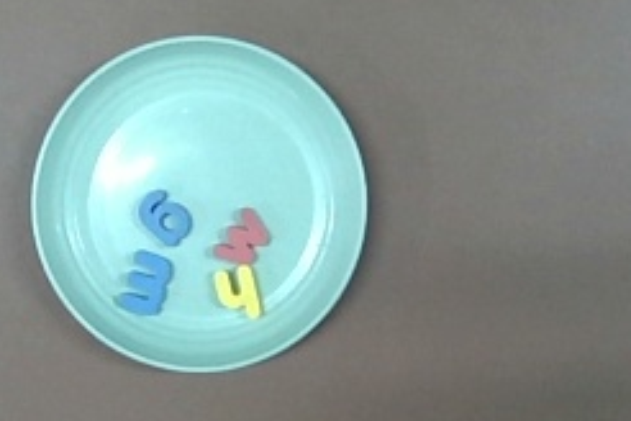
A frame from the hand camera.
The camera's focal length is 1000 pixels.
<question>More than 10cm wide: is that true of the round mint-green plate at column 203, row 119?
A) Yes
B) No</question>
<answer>A) Yes</answer>
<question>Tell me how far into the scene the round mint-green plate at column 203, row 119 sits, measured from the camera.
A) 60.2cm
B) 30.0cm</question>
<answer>A) 60.2cm</answer>
